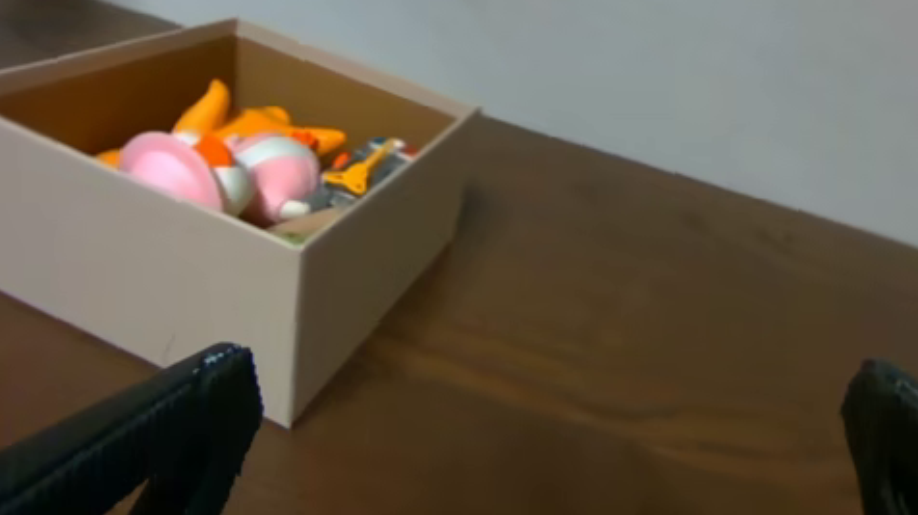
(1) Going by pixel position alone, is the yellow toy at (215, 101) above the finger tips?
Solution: Yes.
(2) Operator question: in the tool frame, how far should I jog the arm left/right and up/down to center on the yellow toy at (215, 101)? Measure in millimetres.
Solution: Go 191 mm to the left and 39 mm down.
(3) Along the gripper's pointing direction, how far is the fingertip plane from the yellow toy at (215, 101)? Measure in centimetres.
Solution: That'd be 26.7 cm.
